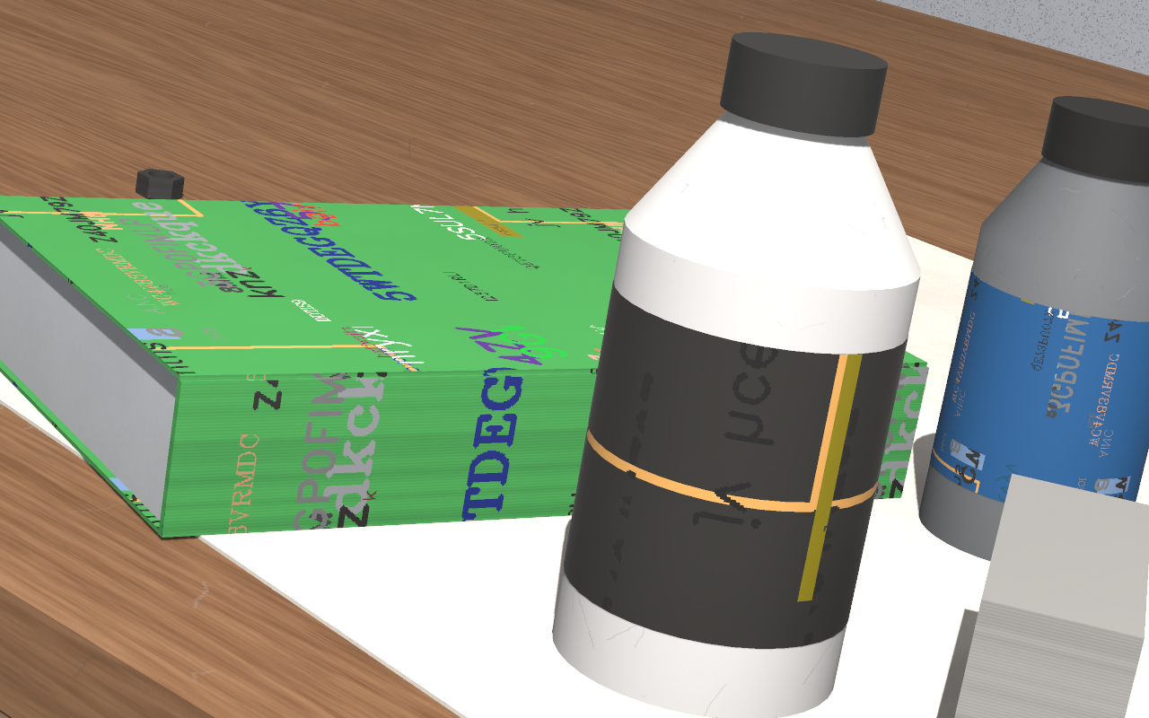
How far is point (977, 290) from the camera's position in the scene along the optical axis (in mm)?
596

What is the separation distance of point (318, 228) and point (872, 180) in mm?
213

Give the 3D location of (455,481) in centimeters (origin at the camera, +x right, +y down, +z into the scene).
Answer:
(-2.6, 2.7, 56.1)

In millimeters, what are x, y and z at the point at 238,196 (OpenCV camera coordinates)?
(-109, -53, 818)

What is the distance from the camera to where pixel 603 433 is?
0.488 meters

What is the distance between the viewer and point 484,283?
2.053ft

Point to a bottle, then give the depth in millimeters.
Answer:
(743, 398), 468 millimeters

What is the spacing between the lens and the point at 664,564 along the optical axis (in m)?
0.480

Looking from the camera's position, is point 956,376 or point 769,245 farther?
point 956,376

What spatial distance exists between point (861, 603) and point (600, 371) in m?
0.102

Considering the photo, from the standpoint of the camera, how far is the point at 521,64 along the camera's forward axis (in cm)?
113.1

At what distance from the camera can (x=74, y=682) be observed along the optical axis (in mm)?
485

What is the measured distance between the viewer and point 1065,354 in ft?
1.907

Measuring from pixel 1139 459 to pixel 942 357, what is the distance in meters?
0.171

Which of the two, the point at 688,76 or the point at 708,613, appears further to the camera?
the point at 688,76

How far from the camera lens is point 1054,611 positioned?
17.78 inches

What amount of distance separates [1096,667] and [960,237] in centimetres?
50.0

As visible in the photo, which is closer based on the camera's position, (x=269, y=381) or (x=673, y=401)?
(x=673, y=401)
